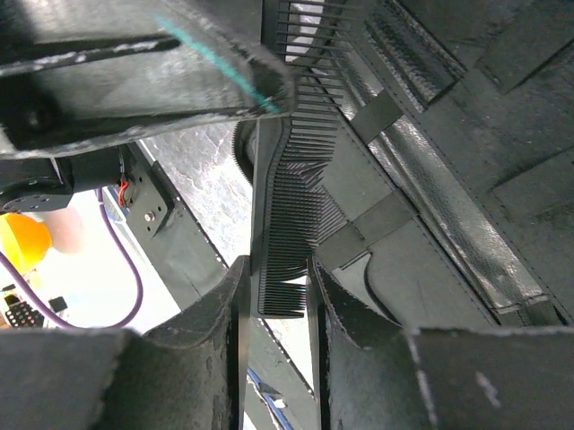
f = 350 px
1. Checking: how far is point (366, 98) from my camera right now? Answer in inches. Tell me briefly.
Roughly 8 inches.
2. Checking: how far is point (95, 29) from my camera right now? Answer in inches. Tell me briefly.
Roughly 3 inches.
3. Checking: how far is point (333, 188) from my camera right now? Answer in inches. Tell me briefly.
Roughly 9 inches.
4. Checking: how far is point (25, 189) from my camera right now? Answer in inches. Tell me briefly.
Roughly 12 inches.
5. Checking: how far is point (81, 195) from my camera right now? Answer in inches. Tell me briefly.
Roughly 20 inches.
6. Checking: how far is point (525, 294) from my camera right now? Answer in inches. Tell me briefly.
Roughly 7 inches.
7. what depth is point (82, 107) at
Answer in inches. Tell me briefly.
The camera is 4 inches from point (82, 107).
